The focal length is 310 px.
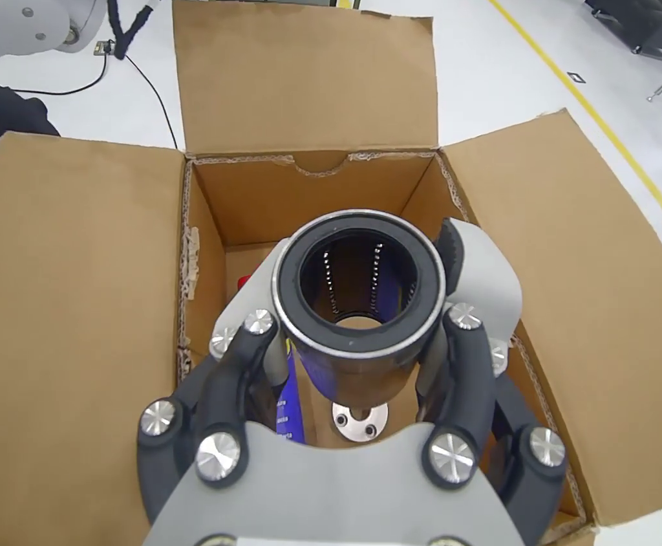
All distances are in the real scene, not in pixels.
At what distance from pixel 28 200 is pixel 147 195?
0.241 ft

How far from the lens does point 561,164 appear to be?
0.812 feet

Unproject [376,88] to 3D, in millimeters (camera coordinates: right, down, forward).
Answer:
(38, -166, 262)

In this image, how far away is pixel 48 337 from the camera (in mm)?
179

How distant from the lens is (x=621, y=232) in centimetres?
21.9

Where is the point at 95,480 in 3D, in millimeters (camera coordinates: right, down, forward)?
(-120, 106, 161)

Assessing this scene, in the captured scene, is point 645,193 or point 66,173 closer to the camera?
point 66,173

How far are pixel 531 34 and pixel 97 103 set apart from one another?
9.839 feet

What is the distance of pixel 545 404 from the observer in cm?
21.1

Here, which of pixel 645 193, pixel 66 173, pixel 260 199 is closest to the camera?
pixel 66 173

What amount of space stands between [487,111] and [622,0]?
262.5 centimetres

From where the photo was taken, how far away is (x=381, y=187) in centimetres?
32.5

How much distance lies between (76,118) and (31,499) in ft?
5.015

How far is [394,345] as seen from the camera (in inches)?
3.61

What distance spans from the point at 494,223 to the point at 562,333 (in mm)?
98

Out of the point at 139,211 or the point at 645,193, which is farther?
the point at 645,193

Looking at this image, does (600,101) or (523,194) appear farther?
(600,101)

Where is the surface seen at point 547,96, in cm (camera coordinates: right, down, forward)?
(138.7, -113.0, 177.9)

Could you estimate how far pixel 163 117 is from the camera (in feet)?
4.083

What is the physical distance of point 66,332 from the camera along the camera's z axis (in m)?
0.182

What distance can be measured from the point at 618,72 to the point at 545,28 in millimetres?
707

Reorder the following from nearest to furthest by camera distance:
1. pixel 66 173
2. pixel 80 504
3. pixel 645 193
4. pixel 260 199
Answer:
1. pixel 80 504
2. pixel 66 173
3. pixel 260 199
4. pixel 645 193

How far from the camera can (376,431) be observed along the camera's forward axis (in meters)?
0.324
